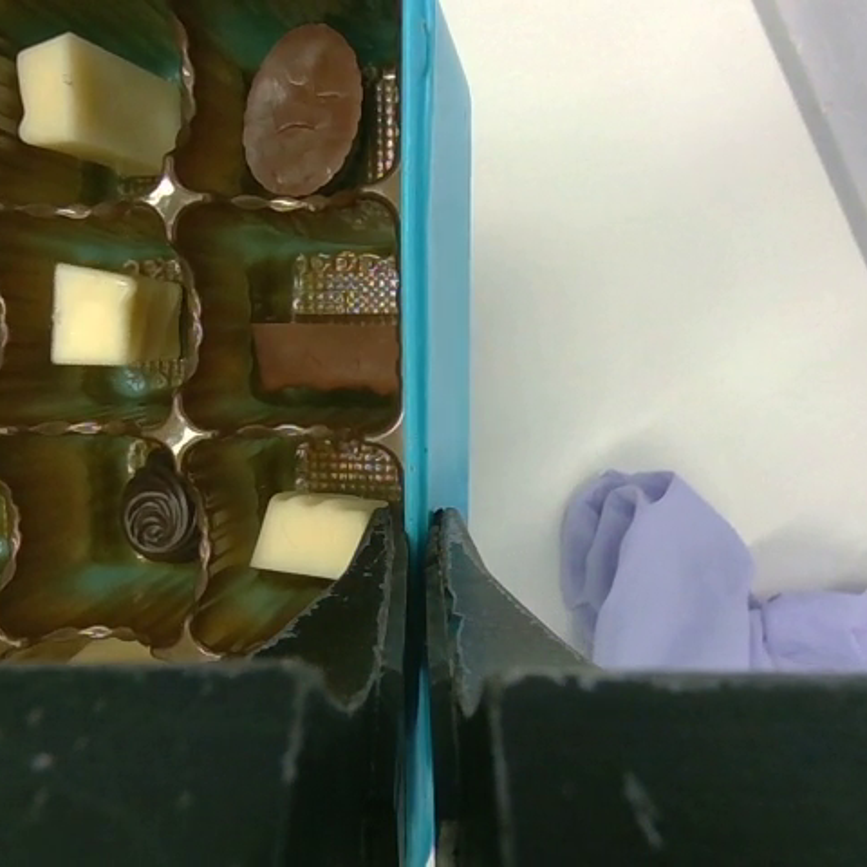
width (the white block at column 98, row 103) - 2.2 cm
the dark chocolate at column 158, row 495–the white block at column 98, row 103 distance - 8.3 cm
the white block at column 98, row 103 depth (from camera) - 15.8 cm
